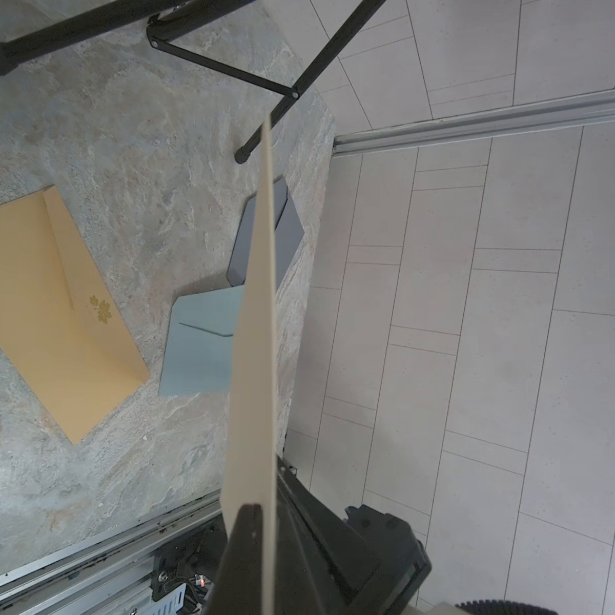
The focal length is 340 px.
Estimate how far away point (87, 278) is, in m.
0.352
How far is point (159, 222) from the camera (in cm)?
41.3
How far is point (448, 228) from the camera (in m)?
0.683
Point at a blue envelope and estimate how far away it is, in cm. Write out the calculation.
Position in the image: (204, 314)
Opposite edges: (193, 394), (208, 292)
Size in pixels = √((208 - 193)² + (394 - 292)²) = 103 px
Physical size ≈ 14.1 cm
Depth = focal length × physical size / size in pixels = 340 × 14.1 / 103 = 46.5 cm
